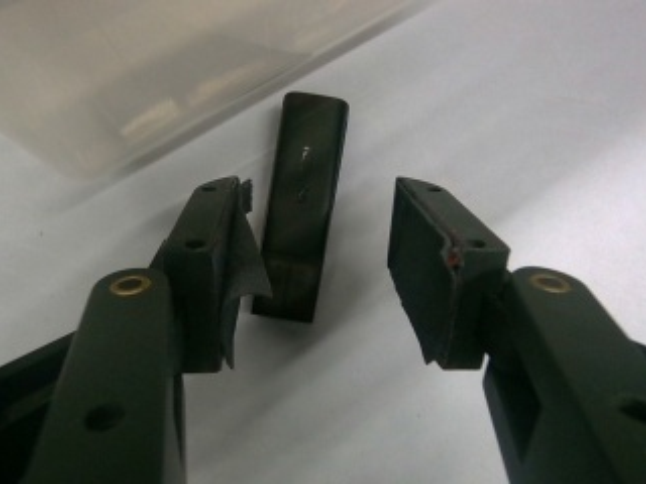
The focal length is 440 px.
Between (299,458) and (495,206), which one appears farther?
(495,206)

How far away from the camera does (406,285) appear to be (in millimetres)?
98

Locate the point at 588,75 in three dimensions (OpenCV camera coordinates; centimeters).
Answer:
(8.3, -5.2, 14.1)

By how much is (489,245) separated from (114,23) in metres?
0.125

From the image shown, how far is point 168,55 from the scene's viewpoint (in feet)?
0.419

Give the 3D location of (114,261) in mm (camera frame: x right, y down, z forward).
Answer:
(-56, 5, 113)

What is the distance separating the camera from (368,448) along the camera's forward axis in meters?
0.110

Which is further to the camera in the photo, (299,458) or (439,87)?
(439,87)

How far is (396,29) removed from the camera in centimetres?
13.8

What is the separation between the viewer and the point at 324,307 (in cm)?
11.7

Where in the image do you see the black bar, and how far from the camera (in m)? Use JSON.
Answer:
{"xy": [301, 202], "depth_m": 0.107}

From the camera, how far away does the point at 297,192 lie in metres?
0.108

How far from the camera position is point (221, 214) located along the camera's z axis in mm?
81

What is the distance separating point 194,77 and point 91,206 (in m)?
0.048

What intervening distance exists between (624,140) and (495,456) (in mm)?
101

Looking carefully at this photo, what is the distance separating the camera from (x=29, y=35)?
0.124 metres

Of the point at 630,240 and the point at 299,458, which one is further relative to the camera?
the point at 630,240

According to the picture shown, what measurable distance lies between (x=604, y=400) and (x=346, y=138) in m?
0.094
